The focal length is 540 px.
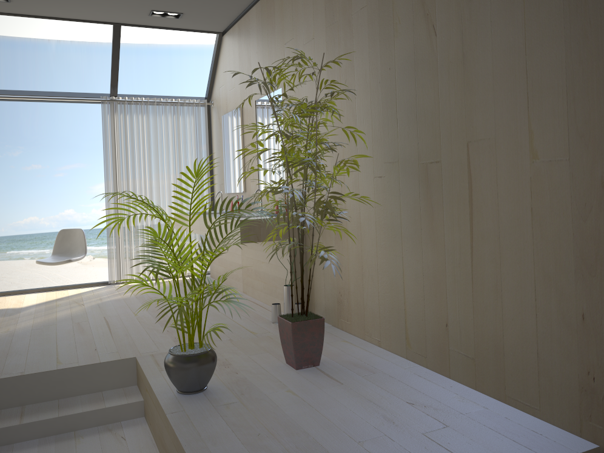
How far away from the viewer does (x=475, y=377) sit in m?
2.58

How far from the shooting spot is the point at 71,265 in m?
15.4

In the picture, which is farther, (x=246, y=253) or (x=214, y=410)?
(x=246, y=253)

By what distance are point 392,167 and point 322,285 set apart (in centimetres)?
126

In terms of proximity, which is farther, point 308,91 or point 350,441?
point 308,91

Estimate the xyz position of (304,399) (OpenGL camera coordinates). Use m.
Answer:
(0.01, -0.80, -2.55)

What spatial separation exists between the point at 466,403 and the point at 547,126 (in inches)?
49.1

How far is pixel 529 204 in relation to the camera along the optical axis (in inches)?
86.8

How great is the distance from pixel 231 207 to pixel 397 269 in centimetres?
267

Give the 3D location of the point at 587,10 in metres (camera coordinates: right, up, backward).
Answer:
(1.03, 0.78, -1.89)

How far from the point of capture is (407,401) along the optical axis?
2482mm

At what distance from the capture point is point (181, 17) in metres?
5.27

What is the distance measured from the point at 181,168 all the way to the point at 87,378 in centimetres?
341

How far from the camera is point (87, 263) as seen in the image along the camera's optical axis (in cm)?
1554

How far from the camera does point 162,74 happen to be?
51.8 feet

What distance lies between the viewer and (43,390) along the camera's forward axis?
3.11 m

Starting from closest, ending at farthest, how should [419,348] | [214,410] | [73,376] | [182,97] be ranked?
[214,410] < [419,348] < [73,376] < [182,97]

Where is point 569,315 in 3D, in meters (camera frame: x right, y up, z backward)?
(1.02, -0.34, -2.08)

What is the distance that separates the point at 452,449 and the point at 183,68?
15516 mm

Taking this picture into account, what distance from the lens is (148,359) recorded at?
3.25 m

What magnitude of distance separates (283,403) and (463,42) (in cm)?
187

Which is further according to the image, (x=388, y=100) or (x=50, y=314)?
(x=50, y=314)

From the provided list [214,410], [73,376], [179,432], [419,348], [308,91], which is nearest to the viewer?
[179,432]
